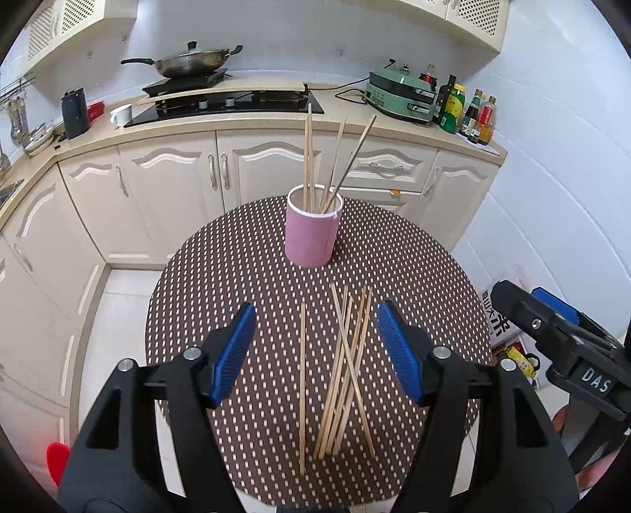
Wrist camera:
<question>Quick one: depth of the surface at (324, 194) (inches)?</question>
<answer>14.2 in</answer>
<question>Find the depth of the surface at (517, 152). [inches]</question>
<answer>29.1 in</answer>
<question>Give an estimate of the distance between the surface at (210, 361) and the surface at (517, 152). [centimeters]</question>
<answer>121.8 cm</answer>
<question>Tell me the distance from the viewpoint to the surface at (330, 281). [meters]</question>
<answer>0.371 m</answer>
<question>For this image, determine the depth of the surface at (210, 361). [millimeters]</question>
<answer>74 mm</answer>
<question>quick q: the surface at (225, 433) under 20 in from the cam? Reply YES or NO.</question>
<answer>YES</answer>
